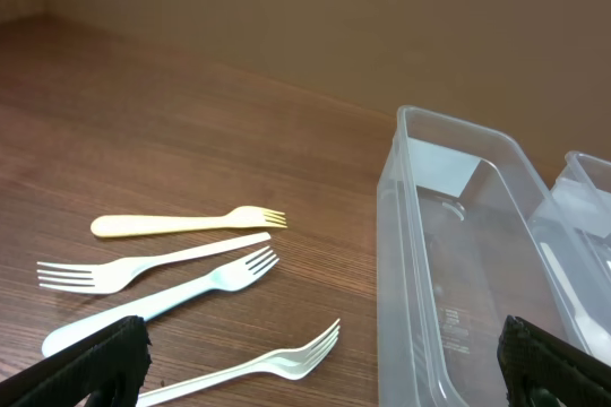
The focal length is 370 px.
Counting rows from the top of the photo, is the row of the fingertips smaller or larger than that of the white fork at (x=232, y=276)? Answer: larger
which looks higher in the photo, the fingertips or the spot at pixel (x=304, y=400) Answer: the fingertips
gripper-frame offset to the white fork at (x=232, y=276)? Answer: 7.2 cm to the left, 10.4 cm down and 16.1 cm forward
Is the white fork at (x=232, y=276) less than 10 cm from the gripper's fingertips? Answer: no
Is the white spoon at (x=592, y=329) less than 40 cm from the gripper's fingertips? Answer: yes
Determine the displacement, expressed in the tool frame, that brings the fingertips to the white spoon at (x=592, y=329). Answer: 18.9 cm to the right, 12.0 cm down and 12.1 cm forward
